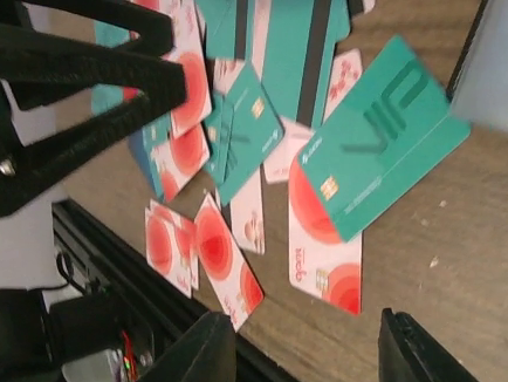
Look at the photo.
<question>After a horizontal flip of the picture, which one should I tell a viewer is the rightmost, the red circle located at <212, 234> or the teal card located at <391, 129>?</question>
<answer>The red circle.</answer>
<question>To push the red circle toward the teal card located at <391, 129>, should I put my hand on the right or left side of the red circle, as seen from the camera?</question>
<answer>Left.</answer>
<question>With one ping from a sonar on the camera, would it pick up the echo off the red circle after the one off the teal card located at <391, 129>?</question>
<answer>Yes.</answer>
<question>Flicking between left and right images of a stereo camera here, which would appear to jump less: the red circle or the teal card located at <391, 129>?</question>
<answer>The red circle.</answer>
